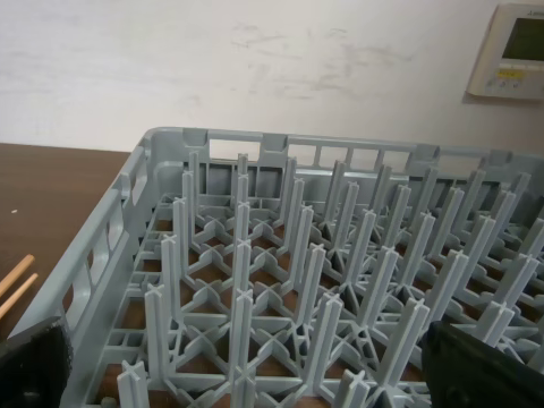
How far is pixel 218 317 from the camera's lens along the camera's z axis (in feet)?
0.960

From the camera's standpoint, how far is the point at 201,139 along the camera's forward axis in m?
0.445

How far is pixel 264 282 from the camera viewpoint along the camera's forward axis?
0.353 metres

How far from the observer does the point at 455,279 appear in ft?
0.986

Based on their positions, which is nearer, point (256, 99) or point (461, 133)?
point (256, 99)

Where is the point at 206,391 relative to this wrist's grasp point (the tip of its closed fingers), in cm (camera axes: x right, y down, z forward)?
(-3.7, 9.3, 15.2)

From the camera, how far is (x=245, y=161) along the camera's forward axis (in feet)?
1.374

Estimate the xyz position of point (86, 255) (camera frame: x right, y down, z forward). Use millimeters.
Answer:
(-121, 34, 232)

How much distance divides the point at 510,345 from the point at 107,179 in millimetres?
503

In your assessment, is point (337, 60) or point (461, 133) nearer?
point (337, 60)

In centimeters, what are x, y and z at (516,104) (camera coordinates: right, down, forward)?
(40.9, -16.7, 64.4)

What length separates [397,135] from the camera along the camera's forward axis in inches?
25.45

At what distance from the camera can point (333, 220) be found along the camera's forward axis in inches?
17.86

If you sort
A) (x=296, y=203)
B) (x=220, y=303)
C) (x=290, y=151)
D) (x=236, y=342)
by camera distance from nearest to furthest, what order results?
(x=236, y=342) < (x=220, y=303) < (x=296, y=203) < (x=290, y=151)

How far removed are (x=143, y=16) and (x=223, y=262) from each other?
395mm

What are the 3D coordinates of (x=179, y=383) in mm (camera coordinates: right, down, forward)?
(-63, 122, 244)

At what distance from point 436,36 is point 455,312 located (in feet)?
1.419

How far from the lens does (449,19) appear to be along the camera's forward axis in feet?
1.859

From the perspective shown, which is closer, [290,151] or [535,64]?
[290,151]

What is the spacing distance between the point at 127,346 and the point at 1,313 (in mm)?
103

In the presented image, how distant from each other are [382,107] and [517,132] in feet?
0.829

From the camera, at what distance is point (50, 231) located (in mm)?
399

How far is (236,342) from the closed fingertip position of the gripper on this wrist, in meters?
0.151

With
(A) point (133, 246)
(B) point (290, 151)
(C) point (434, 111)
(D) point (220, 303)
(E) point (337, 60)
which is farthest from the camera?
(C) point (434, 111)

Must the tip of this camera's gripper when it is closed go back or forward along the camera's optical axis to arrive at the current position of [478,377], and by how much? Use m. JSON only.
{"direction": "back", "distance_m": 0.018}

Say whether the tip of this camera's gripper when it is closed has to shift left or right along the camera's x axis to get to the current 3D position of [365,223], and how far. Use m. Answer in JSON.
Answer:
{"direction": "right", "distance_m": 0.087}

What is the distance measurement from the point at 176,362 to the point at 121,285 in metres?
0.083
